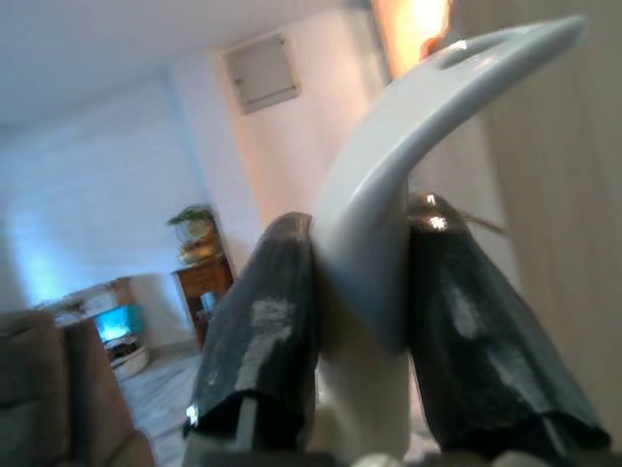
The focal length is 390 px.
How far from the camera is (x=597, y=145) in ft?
2.503

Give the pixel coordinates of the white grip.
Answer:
(389, 223)

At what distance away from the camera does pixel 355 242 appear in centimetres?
6.7

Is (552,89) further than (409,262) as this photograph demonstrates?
Yes

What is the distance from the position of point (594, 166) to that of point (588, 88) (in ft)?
0.500

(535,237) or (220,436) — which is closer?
(220,436)

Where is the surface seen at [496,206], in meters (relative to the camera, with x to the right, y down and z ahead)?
(0.402, -0.047, 0.846)

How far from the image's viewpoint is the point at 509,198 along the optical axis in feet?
2.642

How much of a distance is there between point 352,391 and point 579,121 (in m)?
0.889

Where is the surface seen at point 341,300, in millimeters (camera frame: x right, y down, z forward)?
(6, 13, 73)

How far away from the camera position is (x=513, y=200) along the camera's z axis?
2.640 feet

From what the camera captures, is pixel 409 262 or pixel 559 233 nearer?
pixel 409 262

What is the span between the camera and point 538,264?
82.2 cm

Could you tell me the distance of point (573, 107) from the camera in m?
0.764

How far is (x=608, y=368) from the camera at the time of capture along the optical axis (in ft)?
2.761

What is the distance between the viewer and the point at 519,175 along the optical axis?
796 millimetres

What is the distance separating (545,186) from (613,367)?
0.424 meters

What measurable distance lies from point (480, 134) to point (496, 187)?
0.116 m
